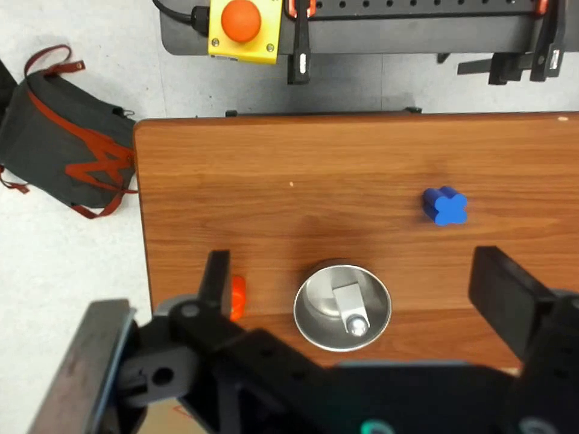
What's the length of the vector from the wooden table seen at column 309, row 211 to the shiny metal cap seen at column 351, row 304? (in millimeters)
127 millimeters
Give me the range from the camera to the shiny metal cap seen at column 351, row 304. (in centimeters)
55.5 centimeters
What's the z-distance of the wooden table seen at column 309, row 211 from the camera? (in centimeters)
55.9 centimeters
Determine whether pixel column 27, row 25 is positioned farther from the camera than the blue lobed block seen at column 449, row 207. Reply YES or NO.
YES
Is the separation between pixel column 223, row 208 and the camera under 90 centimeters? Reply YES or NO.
YES
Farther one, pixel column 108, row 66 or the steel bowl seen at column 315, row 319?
Pixel column 108, row 66
